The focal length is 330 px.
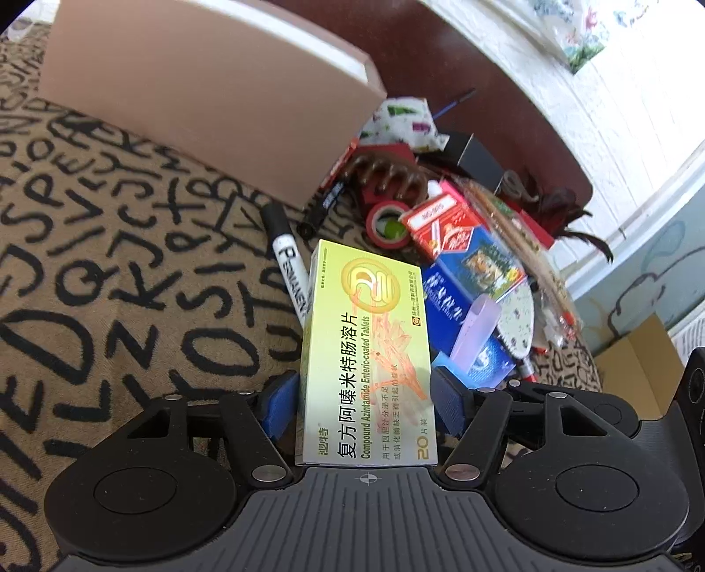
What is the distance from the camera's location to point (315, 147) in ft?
0.736

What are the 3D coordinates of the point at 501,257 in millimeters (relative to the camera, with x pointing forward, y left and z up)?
(270, -118, 37)

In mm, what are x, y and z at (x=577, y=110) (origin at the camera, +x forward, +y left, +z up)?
(447, -397, 355)

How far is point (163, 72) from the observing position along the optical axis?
160 millimetres

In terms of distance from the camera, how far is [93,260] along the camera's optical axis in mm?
128

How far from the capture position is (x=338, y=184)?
1.033 ft

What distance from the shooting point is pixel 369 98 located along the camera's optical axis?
0.640 feet

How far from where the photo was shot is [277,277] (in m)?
0.208

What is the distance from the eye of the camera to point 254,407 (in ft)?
0.323

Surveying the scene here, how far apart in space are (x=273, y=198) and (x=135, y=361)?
180 millimetres

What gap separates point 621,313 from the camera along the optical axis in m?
0.905

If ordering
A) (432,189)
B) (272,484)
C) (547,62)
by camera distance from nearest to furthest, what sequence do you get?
(272,484), (432,189), (547,62)

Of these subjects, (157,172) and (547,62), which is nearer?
(157,172)

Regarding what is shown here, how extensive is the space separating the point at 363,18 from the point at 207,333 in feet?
1.461

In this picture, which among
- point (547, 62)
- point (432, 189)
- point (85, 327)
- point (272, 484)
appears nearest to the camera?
point (272, 484)

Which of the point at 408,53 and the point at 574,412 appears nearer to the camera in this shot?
the point at 574,412

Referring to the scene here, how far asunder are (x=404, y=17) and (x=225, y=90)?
1.062 ft

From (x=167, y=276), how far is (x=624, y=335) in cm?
143.2

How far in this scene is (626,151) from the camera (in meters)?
0.499

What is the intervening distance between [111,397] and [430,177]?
380mm

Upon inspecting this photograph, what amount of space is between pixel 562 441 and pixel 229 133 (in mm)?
260

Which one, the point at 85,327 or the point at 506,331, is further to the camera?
the point at 506,331

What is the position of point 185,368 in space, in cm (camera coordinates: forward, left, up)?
(13.5, 8.4, -3.2)
